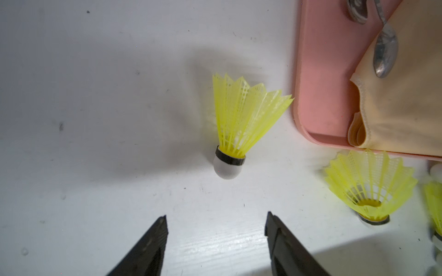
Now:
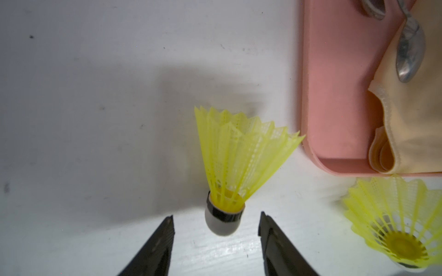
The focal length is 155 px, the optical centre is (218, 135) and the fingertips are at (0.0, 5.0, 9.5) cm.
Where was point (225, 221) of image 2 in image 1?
[231, 164]
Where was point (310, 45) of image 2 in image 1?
[304, 40]
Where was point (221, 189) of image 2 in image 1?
[229, 136]
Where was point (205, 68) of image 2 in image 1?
[220, 50]
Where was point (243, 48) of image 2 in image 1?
[251, 37]
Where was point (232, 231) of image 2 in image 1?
[235, 174]
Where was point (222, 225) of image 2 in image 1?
[228, 167]
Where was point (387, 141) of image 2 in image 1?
[362, 121]
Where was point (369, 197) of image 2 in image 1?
[347, 169]
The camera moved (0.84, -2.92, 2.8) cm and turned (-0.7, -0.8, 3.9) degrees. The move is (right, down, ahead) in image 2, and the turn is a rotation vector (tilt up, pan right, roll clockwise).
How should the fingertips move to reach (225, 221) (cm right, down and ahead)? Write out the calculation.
In image 1: (231, 164)
Lens distortion: small
With the camera's turn undone = (231, 164) rotated by (0.7, 0.8, -3.9) degrees = (235, 161)
Disparity in y = 161 - 221 = -60 px
Pixels from centre = 161 - 135 = 26 px
Depth = (focal length * move down - pixels from centre * move ahead) / disparity = (155 * (-2.92) - 26 * 2.8) / (-60) = (-452.6 - 72.8) / (-60) = -525.4 / (-60) = 8.8 cm
Right of the camera ~ 0.4 cm
Down from the camera ~ 4.6 cm
Offset = (right, down, depth) - fingertips = (0.4, 4.6, 8.8) - (0.0, 5.0, 9.5) = (0.4, -0.4, -0.7) cm
If I closed now, would that point be between the fingertips? yes
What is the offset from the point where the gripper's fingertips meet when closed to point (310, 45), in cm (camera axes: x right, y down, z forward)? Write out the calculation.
In image 1: (304, 40)
Lens distortion: small
With the camera's turn undone = (304, 40) rotated by (0.7, 0.8, -3.9) degrees = (301, 31)
Disparity in y = 31 - 45 = -14 px
Pixels from centre = 31 - 135 = -104 px
Depth = (focal length * move down - pixels from centre * move ahead) / disparity = (155 * (-2.92) - (-104) * 2.8) / (-14) = (-452.6 - (-291.2)) / (-14) = -161.4 / (-14) = 11.5 cm
Right of the camera ~ 6.8 cm
Down from the camera ~ -6.2 cm
Offset = (right, down, depth) - fingertips = (6.8, -6.2, 11.5) - (0.0, 5.0, 9.5) = (6.8, -11.2, 2.0) cm
If I closed now, would that point be between the fingertips? no
